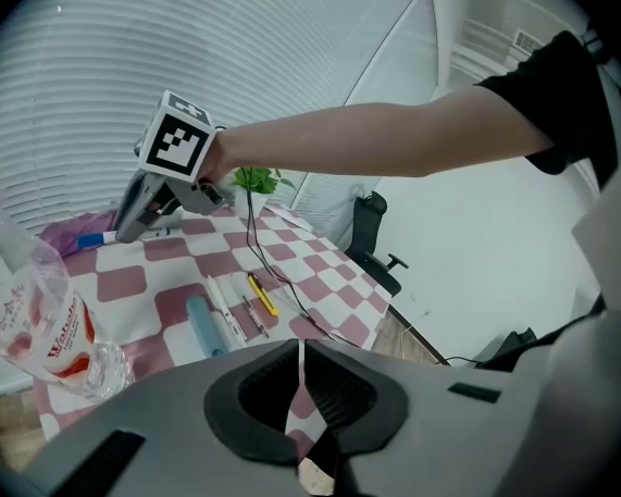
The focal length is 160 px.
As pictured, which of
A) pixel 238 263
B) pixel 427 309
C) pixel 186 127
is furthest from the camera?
pixel 427 309

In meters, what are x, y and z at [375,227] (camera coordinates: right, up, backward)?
(0.677, 0.218, -1.649)

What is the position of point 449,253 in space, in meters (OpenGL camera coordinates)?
(1.405, -0.036, -1.392)

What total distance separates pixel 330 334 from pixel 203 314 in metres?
0.229

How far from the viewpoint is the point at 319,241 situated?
0.618m

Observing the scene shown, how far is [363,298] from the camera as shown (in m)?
0.455

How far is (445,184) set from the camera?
1280mm

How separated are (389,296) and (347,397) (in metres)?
0.565

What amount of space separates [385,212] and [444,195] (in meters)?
0.607

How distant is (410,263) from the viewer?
1636 millimetres

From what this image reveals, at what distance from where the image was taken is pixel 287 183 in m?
0.504

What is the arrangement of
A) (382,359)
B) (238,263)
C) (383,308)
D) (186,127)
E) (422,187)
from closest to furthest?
(382,359) < (186,127) < (238,263) < (383,308) < (422,187)

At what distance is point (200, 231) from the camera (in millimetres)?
352

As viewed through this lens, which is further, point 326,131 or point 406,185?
point 406,185

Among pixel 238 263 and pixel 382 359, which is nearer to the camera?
pixel 382 359

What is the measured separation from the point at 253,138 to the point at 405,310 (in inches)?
86.94

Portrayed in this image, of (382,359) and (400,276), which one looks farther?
(400,276)

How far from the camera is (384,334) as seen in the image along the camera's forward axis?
62.15 inches

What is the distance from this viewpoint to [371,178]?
142.2cm

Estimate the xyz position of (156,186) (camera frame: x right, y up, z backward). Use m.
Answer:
(-0.169, 0.072, -0.133)

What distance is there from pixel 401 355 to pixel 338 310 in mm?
1715

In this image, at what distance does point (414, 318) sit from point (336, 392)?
2.230 m

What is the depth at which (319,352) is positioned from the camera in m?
0.087
